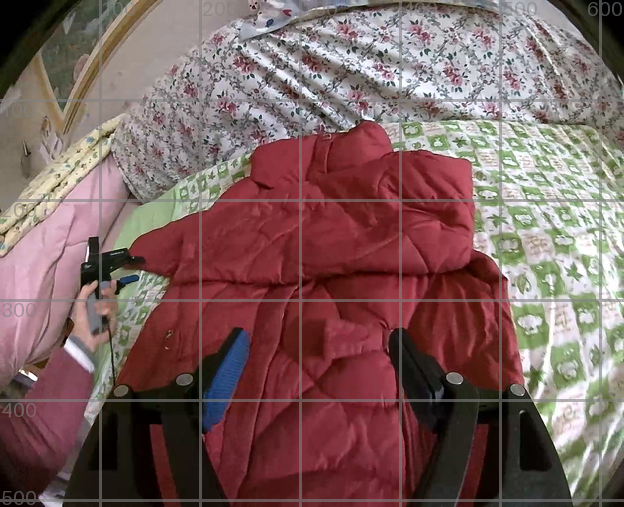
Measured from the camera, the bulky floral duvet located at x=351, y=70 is 33.4 centimeters away.
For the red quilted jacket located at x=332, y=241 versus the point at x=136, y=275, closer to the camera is the red quilted jacket located at x=332, y=241.
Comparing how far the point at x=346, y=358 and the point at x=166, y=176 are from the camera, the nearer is the point at x=346, y=358.
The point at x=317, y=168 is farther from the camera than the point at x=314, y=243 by 11.5 centimeters.
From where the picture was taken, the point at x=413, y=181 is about 24.7 centimeters away.
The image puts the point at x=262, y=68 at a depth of 35.4 centimeters.
